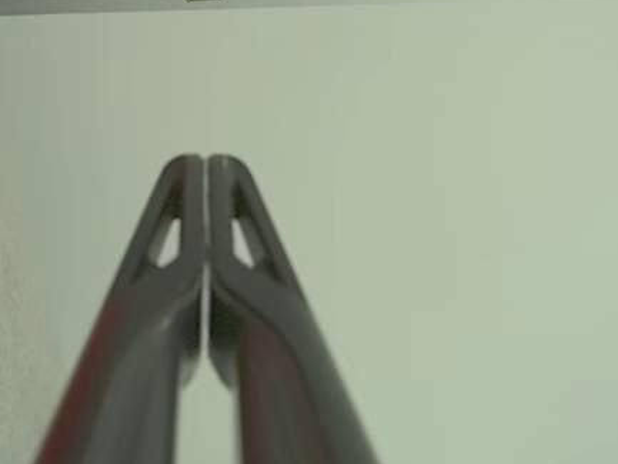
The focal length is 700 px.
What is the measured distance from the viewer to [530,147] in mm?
826

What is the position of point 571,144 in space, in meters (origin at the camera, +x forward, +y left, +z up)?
(0.828, -0.287, 0.099)

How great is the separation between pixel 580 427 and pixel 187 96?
0.80m

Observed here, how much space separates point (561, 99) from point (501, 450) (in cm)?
61.7

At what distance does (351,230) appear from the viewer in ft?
2.89

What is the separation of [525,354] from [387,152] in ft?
1.31

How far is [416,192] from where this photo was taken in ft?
2.80

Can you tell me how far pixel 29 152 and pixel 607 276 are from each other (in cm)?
72.9

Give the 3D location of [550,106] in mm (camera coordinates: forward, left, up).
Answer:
(793, -256, 137)

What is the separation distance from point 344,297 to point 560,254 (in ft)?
0.88

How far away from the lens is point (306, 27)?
70.7 cm

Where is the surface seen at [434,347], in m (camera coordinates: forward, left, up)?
(1.027, -0.167, -0.154)

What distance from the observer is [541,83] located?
2.546 ft

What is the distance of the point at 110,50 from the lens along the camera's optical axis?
2.304 ft

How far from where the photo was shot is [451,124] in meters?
0.80

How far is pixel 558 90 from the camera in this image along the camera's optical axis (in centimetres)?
78.3

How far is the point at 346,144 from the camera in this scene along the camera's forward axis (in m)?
0.80
